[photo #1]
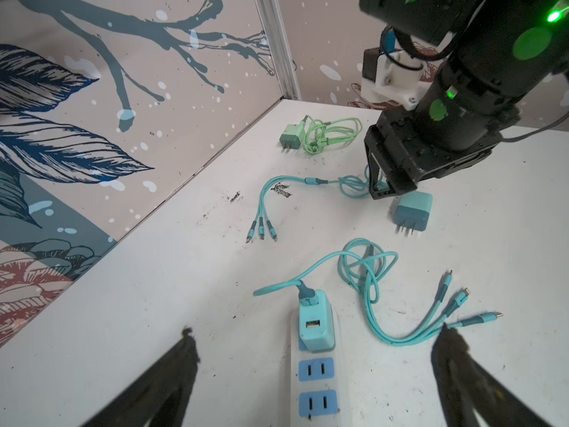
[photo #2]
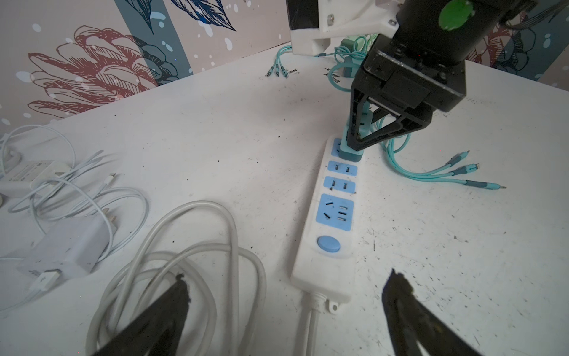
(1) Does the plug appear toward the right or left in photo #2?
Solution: Left.
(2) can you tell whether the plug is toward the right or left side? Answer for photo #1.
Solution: Right.
